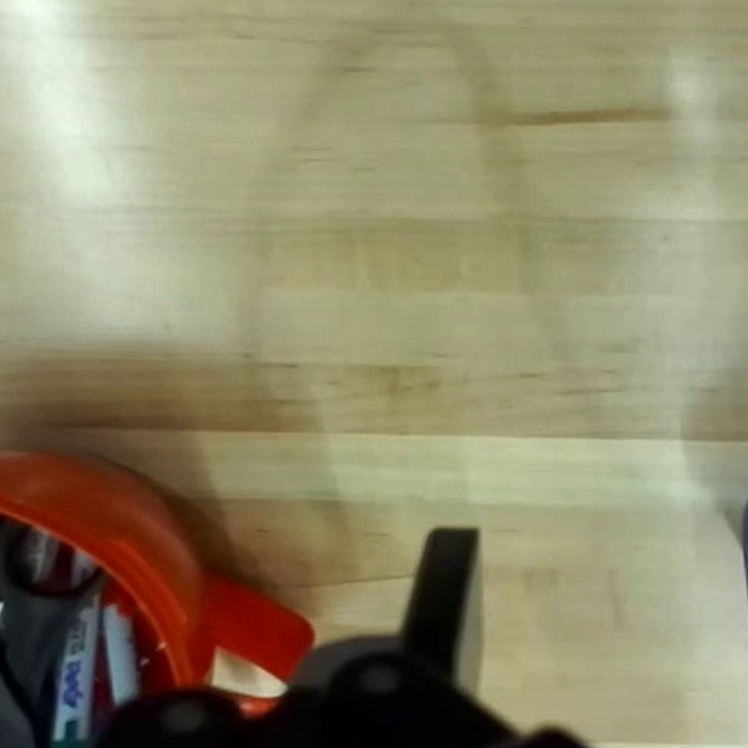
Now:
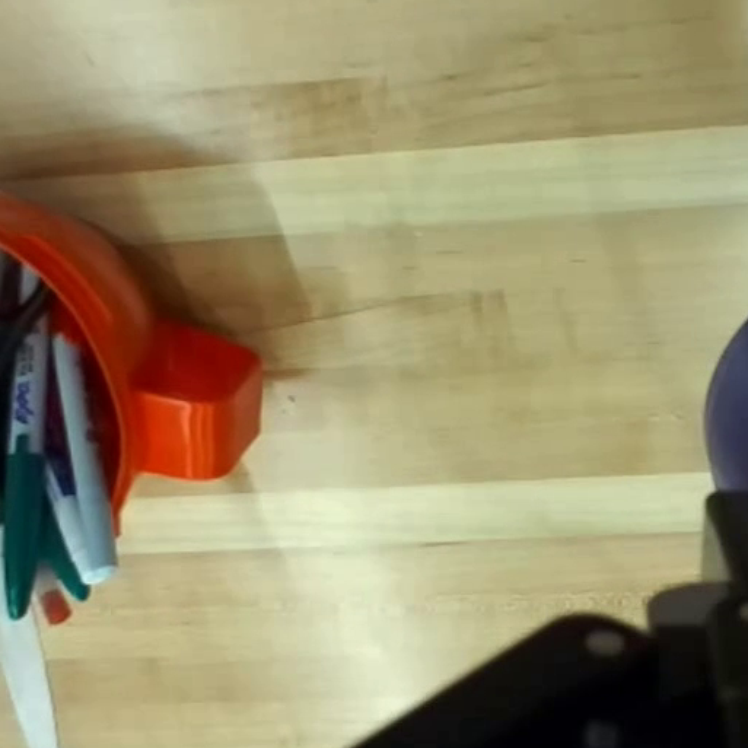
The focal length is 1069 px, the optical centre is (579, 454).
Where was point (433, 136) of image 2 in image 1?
[507, 425]
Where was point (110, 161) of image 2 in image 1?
[173, 418]
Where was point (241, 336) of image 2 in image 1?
[285, 590]
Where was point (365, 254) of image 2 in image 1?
[422, 525]
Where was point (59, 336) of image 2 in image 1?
[111, 607]
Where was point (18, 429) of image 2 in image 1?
[66, 713]
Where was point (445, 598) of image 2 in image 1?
out of view
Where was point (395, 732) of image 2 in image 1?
on the gripper
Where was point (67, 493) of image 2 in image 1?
out of view
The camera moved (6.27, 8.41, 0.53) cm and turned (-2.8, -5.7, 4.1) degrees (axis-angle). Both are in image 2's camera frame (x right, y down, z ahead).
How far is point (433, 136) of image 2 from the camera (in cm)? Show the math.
Same point in image 1: (507, 425)
Lens distortion: small
Corrected for the turn = (507, 425) rotated by (2.8, 5.7, -4.1) degrees = (610, 374)
Disparity in y = 374 - 136 = 238 px
Pixels from centre = 374 - 454 = -80 px
Depth = (focal length · move down - pixels from centre · move ahead) / disparity = (1069 · 8.41 - (-80) · 0.53) / 238 = (8990.29 - (-42.4)) / 238 = 9032.69 / 238 = 38.0 cm
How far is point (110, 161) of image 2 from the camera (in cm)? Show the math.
Same point in image 1: (173, 418)
Lens distortion: small
Corrected for the turn = (173, 418) rotated by (2.8, 5.7, -4.1) degrees = (287, 392)
Disparity in y = 392 - 161 = 231 px
Pixels from centre = 392 - 454 = -62 px
Depth = (focal length · move down - pixels from centre · move ahead) / disparity = (1069 · 8.41 - (-62) · 0.53) / 231 = (8990.29 - (-32.86)) / 231 = 9023.15 / 231 = 39.1 cm
